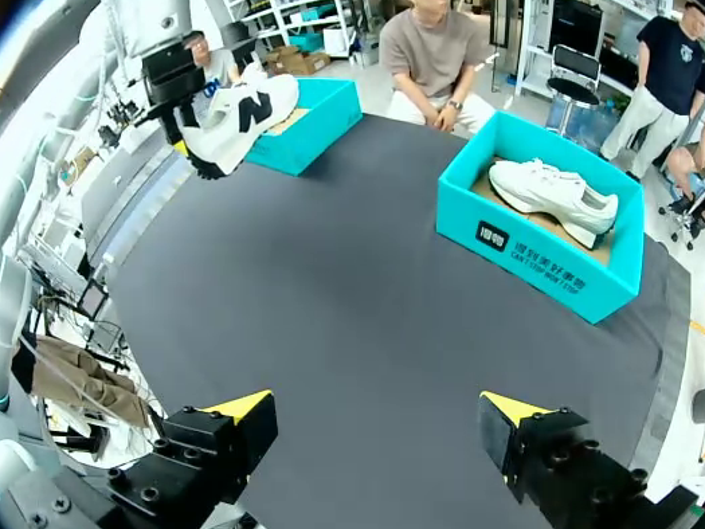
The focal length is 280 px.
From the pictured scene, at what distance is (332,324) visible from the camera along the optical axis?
19.30 inches

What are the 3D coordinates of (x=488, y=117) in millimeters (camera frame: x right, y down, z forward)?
(628, -733, 1119)

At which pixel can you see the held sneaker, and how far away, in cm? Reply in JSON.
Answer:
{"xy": [239, 112], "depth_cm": 40.7}

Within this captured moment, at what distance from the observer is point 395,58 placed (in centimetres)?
106.1

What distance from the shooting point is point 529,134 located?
489mm

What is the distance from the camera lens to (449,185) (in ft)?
1.360

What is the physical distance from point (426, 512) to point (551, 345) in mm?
348

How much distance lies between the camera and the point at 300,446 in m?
0.396

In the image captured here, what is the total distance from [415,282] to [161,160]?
1381mm

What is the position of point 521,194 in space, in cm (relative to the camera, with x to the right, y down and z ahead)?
(33.2, -15.0, 48.0)

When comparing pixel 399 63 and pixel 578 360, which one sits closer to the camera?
pixel 578 360

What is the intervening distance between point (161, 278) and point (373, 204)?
614 mm

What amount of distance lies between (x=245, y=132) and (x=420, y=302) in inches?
17.04

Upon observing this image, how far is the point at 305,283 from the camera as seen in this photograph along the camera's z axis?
54.3cm

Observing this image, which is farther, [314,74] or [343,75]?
[314,74]

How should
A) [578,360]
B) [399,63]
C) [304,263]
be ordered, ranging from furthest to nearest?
[399,63]
[304,263]
[578,360]

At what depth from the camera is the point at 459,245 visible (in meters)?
0.511

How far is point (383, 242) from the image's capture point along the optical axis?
0.550 m
